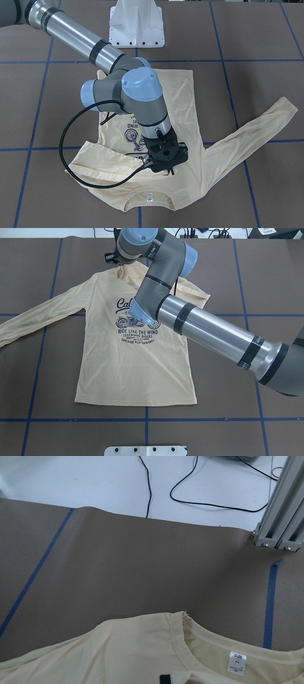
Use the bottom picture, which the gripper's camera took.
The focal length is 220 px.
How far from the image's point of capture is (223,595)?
0.33 meters

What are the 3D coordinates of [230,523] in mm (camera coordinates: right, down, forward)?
(187, -109, 527)

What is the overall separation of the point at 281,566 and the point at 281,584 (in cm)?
3.1

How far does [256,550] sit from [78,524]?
1.108 feet

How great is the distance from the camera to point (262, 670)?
278 mm

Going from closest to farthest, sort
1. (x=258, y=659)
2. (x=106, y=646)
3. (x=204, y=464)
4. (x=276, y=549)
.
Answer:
(x=258, y=659) → (x=106, y=646) → (x=276, y=549) → (x=204, y=464)

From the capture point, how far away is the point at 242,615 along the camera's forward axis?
12.41 inches

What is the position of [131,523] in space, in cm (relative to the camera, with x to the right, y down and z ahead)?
(-4.1, -8.9, 42.8)

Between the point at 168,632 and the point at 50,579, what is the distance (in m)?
0.23

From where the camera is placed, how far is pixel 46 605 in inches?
14.55

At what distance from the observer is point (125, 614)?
1.129 feet

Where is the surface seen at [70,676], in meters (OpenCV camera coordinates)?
(-0.116, 0.150, 0.307)

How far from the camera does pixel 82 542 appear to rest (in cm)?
42.4

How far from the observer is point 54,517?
18.47 inches

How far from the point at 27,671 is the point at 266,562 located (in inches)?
15.53

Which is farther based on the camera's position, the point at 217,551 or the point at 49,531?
the point at 49,531

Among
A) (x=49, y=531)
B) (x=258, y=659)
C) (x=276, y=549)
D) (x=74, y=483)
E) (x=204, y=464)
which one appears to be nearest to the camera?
(x=258, y=659)

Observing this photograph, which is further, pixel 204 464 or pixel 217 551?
pixel 204 464

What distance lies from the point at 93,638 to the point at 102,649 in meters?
0.02

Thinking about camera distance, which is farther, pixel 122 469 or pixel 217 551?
pixel 122 469

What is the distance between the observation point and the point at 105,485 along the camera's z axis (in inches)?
25.63

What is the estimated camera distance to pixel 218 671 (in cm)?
28.5

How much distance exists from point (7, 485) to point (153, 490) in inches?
19.61
